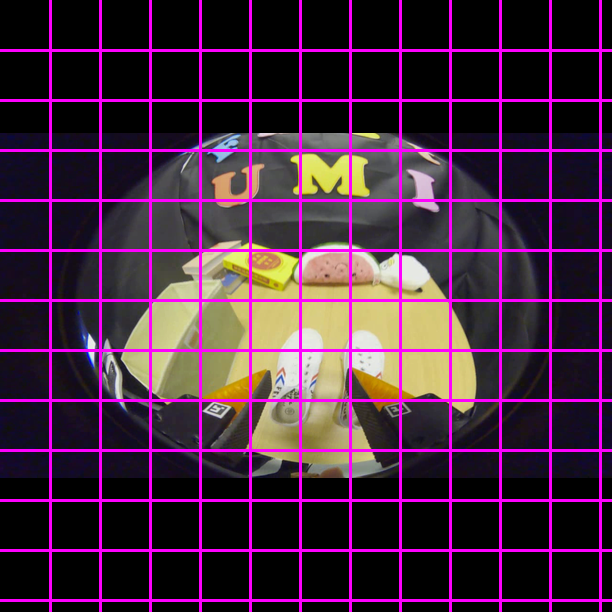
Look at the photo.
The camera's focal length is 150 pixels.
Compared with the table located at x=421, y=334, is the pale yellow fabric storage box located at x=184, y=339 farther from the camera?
No

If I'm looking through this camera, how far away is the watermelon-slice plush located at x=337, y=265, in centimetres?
47.3 centimeters

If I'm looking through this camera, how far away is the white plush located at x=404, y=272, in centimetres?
43.2 centimeters

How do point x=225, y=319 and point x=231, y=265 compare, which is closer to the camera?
Point x=225, y=319

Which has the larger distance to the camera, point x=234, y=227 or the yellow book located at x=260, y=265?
Point x=234, y=227

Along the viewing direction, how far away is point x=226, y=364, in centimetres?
29.3 centimeters

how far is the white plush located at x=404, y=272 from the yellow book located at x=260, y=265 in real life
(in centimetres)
50.6 centimeters

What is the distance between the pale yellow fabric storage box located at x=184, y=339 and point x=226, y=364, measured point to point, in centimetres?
14.6 centimeters

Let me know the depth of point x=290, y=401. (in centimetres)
19.9 centimeters

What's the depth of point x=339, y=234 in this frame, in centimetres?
67.0 centimeters

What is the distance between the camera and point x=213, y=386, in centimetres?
23.0 centimeters

